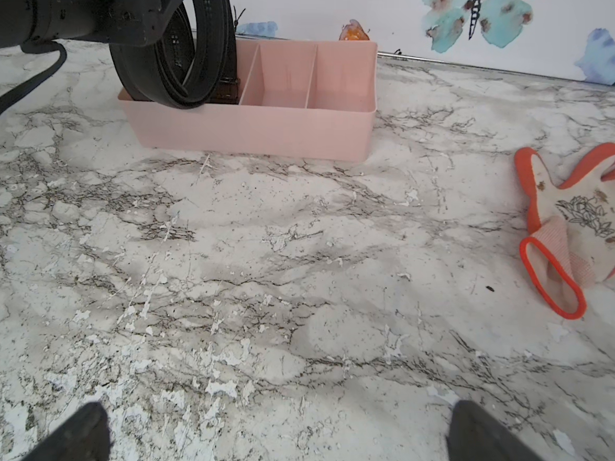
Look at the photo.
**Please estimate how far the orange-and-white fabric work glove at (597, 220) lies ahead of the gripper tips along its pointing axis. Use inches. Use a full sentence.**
Only counting the approach direction, the orange-and-white fabric work glove at (597, 220) is forward of the fingertip plane by 9.1 in.

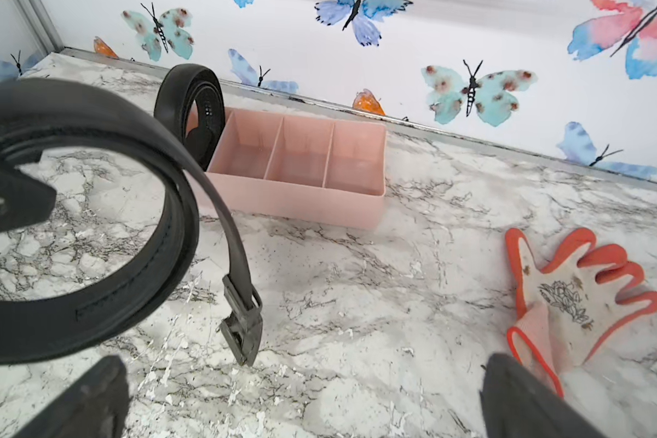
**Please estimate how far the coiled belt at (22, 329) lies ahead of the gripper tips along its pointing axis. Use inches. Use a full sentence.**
Only counting the approach direction, the coiled belt at (22, 329) is forward of the fingertip plane by 2.7 in.

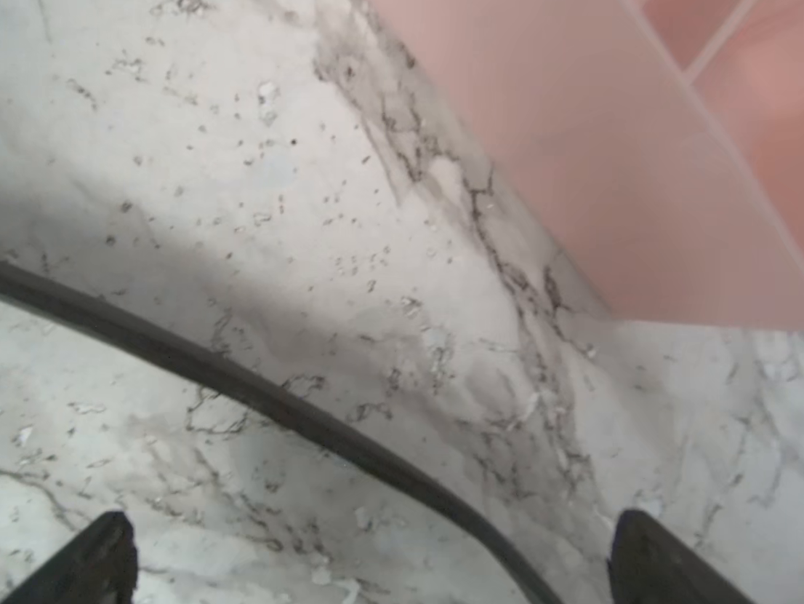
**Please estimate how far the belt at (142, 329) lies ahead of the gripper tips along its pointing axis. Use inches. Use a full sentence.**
Only counting the approach direction, the belt at (142, 329) is forward of the fingertip plane by 1.8 in.

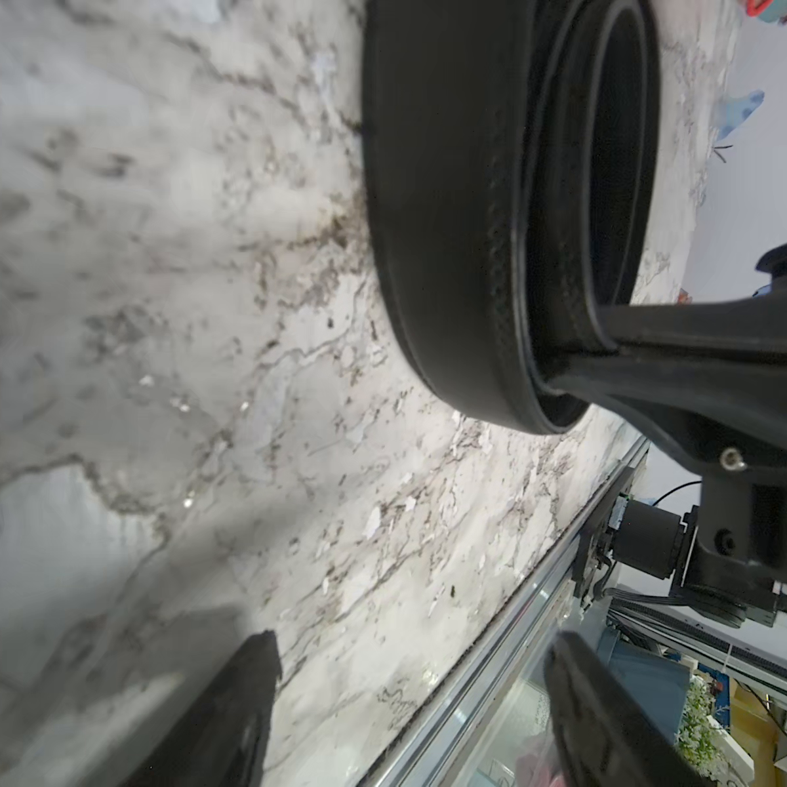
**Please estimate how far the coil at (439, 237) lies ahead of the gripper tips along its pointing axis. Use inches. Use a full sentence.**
Only counting the approach direction, the coil at (439, 237) is forward of the fingertip plane by 1.3 in.

